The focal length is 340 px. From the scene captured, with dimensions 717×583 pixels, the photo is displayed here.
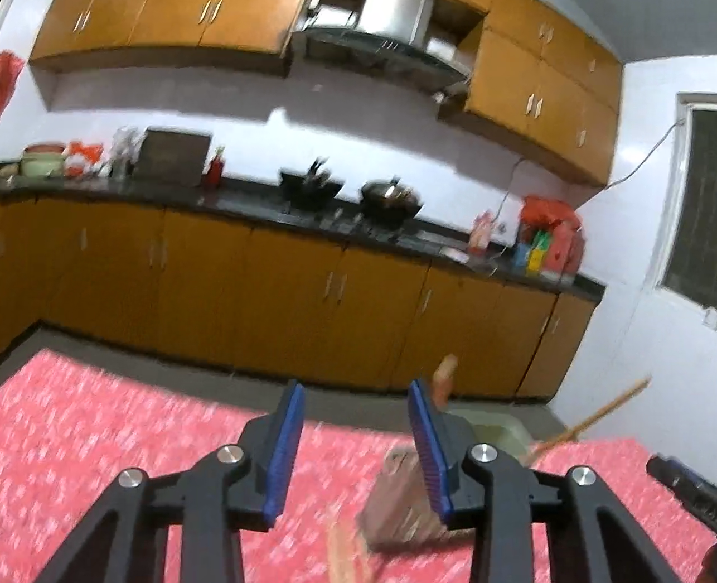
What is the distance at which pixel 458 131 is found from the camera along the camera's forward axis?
1843 mm

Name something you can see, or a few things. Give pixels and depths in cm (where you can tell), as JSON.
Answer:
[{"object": "wooden spoon", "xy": [445, 377]}, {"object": "brown utensil holder", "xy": [395, 506], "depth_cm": 24.1}, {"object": "red flowered cloth", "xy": [52, 444]}, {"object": "dark counter", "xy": [247, 205], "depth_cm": 139.8}, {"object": "stick", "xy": [599, 417]}, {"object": "pale bin", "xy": [501, 428], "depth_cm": 30.3}]

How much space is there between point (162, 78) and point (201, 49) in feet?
1.499

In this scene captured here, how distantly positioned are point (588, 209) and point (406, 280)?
148.6 centimetres

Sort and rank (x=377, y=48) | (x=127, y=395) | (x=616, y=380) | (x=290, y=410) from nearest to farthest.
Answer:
(x=290, y=410)
(x=127, y=395)
(x=377, y=48)
(x=616, y=380)

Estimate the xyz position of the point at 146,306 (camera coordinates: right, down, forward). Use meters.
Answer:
(-0.932, 0.055, 1.304)

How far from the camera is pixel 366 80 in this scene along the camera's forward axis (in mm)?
1673

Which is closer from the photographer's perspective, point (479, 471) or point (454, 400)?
point (479, 471)

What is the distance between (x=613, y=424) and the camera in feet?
4.581

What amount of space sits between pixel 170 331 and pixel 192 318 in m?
0.130

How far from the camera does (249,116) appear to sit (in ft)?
5.366

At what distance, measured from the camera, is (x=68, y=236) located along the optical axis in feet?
3.682

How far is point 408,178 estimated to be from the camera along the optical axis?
1.886m

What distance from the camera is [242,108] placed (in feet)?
5.298

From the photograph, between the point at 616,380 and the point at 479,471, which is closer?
the point at 479,471

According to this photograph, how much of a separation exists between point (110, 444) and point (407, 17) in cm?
193.7

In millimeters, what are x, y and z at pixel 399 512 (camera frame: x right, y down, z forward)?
(35, 186, 246)

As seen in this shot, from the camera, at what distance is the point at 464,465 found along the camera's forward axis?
75 millimetres
